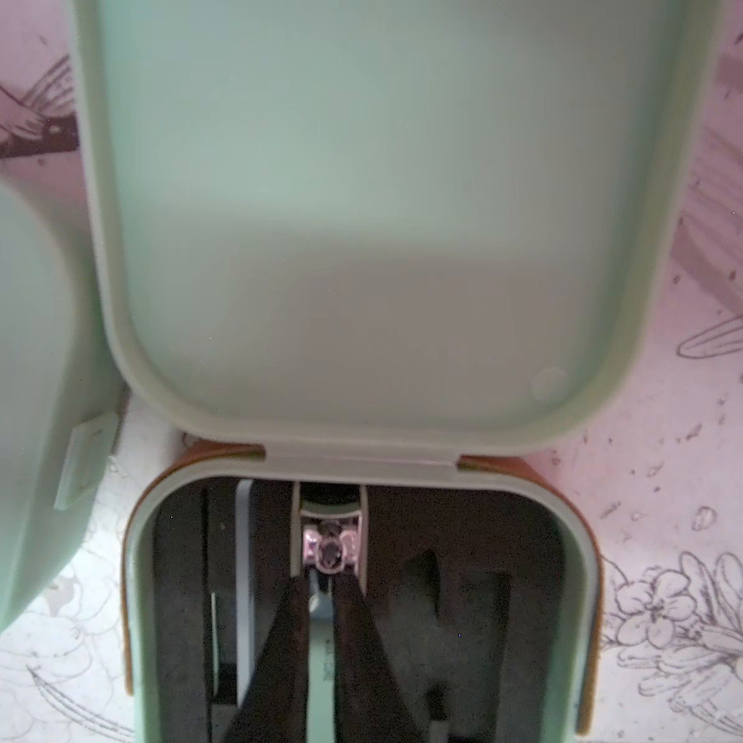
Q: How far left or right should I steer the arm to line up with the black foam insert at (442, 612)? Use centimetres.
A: right: 3.0 cm
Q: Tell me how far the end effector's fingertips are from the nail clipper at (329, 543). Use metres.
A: 0.012 m
